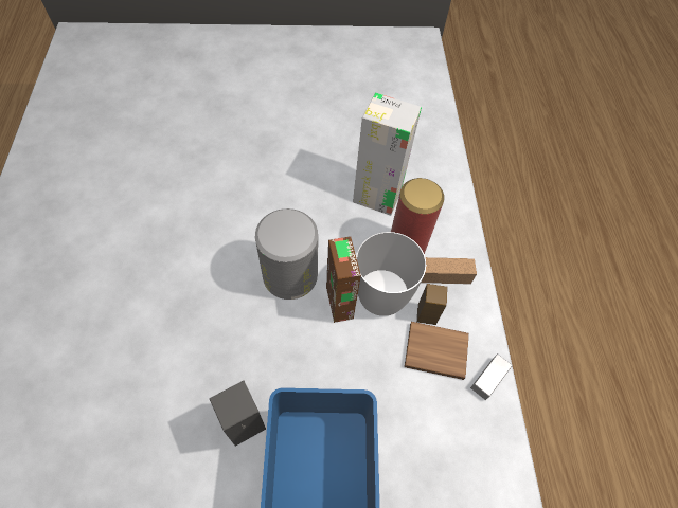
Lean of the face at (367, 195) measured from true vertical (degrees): 0
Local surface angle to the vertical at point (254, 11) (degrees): 0
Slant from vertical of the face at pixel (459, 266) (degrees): 90
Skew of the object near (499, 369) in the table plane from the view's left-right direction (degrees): 48
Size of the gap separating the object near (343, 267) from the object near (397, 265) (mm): 5
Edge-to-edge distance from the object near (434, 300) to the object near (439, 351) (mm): 4
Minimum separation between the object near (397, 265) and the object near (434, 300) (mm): 8
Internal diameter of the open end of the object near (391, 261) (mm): 81
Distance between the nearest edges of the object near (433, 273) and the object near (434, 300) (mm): 32
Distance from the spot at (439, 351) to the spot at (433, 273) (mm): 102
